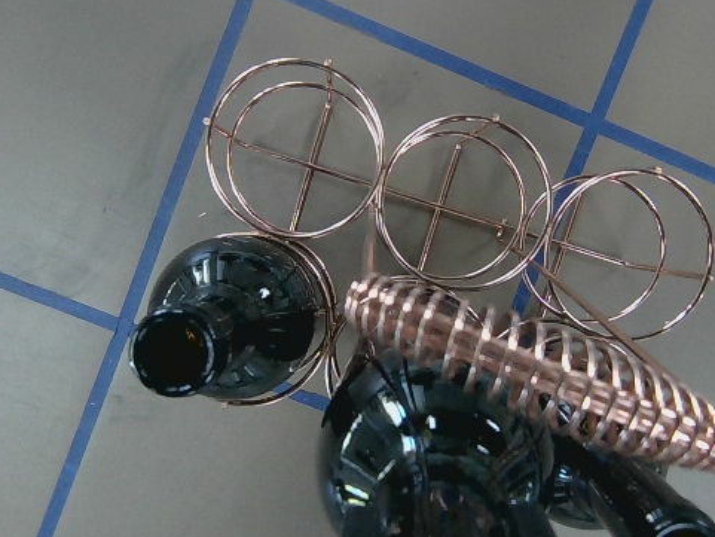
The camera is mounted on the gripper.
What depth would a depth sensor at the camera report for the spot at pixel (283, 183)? about 452 mm
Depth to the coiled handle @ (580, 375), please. about 142 mm
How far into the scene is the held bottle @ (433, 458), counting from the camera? about 175 mm
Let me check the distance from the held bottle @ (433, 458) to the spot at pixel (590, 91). about 340 mm
